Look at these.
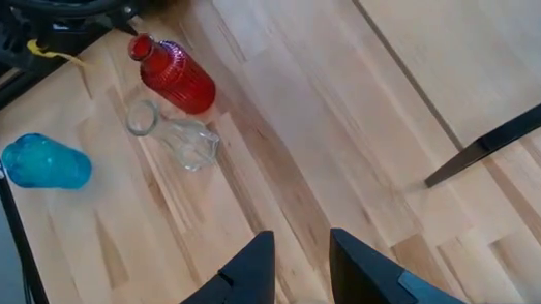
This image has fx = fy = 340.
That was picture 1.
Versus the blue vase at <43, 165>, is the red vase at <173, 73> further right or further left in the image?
right

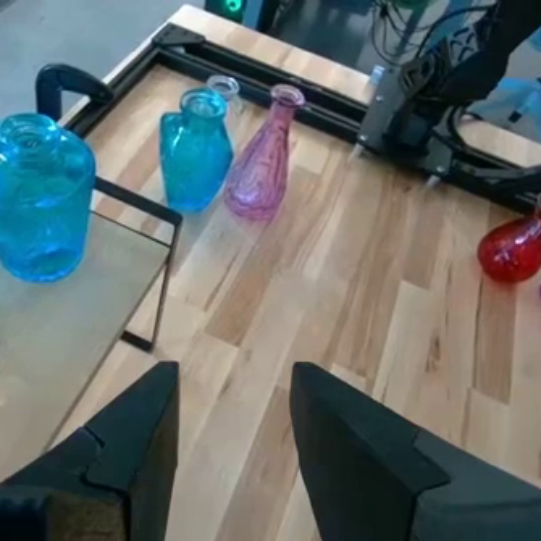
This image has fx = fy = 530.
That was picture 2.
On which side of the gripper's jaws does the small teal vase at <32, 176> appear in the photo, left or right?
left

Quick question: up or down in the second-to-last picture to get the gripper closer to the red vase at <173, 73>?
up

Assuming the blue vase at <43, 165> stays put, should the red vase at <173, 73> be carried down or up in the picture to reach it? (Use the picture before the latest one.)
down

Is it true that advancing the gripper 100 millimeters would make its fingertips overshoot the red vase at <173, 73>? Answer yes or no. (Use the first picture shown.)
no

